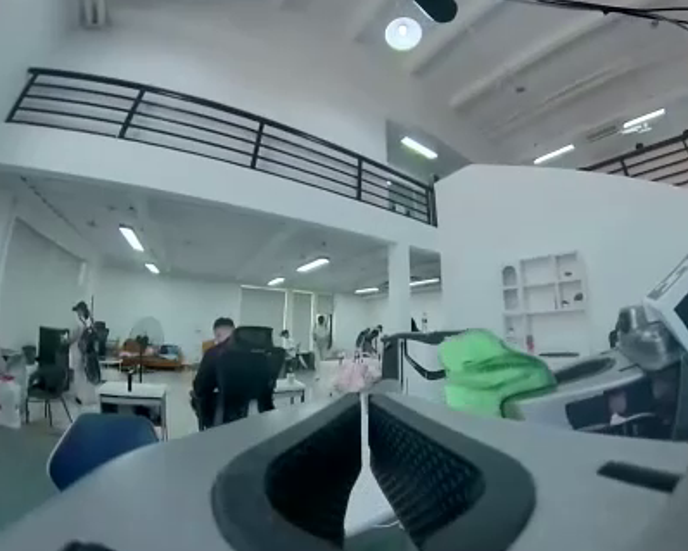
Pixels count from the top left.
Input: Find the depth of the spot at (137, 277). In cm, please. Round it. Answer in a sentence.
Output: The camera is separated from the spot at (137, 277) by 524 cm.
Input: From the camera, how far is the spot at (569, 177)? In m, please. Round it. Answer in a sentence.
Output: The spot at (569, 177) appears at a camera distance of 2.29 m.
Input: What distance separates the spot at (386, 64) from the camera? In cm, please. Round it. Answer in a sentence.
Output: From where the picture was taken, the spot at (386, 64) is about 411 cm away.
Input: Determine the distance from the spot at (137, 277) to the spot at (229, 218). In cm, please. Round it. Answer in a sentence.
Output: The direct distance between the spot at (137, 277) and the spot at (229, 218) works out to 399 cm.
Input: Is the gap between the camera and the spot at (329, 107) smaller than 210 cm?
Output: Nope
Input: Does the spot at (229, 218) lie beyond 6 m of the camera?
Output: Nope
